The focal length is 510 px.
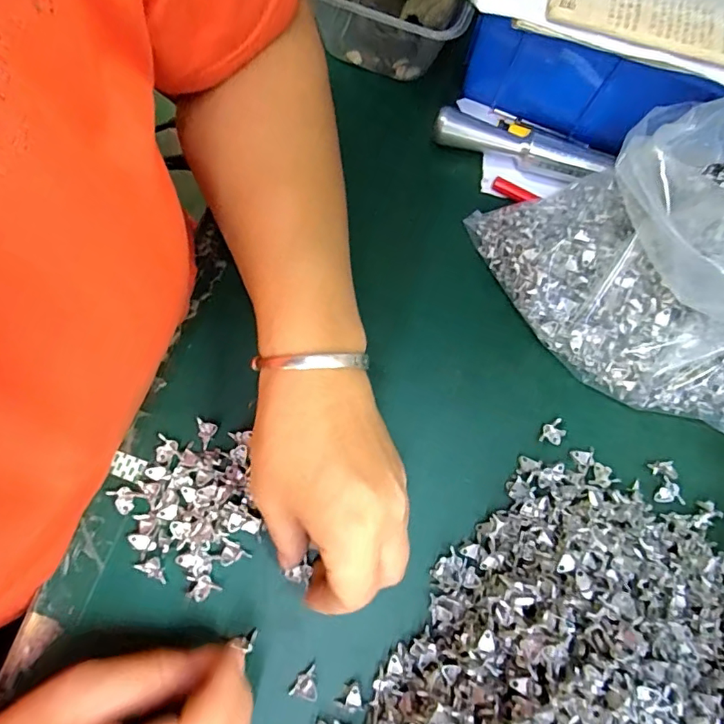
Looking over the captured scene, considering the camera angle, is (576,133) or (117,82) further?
(576,133)

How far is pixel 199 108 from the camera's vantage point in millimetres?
245

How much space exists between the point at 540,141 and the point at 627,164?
0.078 m

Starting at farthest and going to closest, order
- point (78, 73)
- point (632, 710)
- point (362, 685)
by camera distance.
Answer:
point (362, 685), point (632, 710), point (78, 73)

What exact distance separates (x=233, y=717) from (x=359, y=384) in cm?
14.6

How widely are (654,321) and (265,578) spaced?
25.8 cm

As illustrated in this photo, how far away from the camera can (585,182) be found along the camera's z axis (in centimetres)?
32.0

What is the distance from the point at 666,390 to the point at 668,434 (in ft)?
0.097

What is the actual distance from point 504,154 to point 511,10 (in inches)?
3.47

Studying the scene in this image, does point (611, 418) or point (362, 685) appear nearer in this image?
point (362, 685)

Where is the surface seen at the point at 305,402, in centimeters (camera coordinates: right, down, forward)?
(-2.4, 1.7, 21.6)

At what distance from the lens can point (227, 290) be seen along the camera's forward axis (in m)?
0.309

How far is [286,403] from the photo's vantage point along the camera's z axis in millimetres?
218

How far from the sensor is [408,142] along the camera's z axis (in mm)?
345

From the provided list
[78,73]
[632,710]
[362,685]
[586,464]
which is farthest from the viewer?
[586,464]

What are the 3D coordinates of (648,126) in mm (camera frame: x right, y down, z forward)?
(149, -123, 265)

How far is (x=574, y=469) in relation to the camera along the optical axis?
11.78 inches

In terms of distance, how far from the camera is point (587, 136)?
1.124 ft

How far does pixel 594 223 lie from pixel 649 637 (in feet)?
0.743

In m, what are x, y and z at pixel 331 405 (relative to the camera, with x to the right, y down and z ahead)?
(-0.013, 0.019, 0.217)

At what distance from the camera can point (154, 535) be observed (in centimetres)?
27.0

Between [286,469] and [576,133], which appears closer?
[286,469]

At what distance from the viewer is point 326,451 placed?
21.5cm
